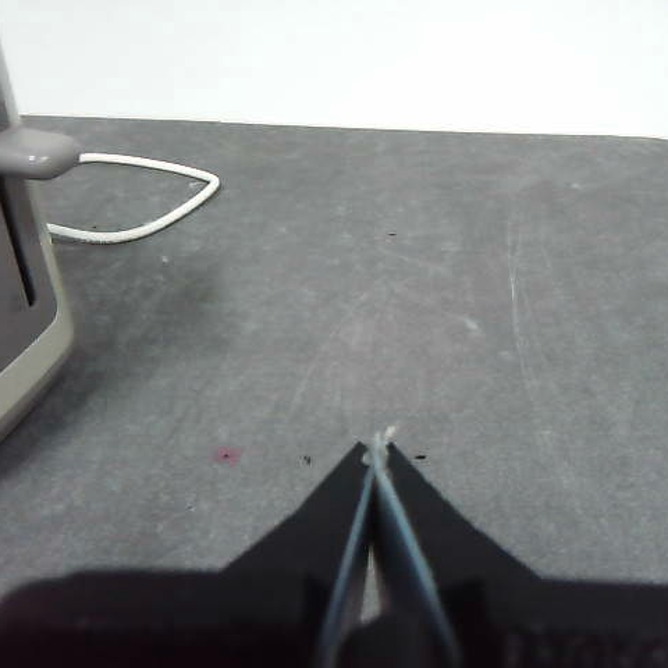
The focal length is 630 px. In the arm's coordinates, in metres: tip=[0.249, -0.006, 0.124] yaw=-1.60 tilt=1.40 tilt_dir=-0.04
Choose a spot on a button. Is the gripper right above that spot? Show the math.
Button: pixel (31, 152)
Going straight down, the gripper lands: below the picture
Offset right in the picture ≈ -0.132 m
Offset up in the picture ≈ 0.134 m
Picture right, in the arm's axes = (cos(yaw), sin(yaw)) = (cos(-1.60), sin(-1.60)) = (-0.029, -1.000)
Picture up, in the arm's axes = (-sin(yaw), cos(yaw)) = (1.000, -0.029)
Move = offset right * picture right + offset up * picture up = -0.132 * (-0.029, -1.000) + 0.134 * (1.000, -0.029) = (0.138, 0.128) m
Target = tip + move = (0.249, -0.006) + (0.138, 0.128) = (0.387, 0.122) m
Distance to move = sqrt(0.138^2 + 0.128^2) = 0.188 m
Lined up (within 0.02 m)? 0.188 >= 0.02, so no
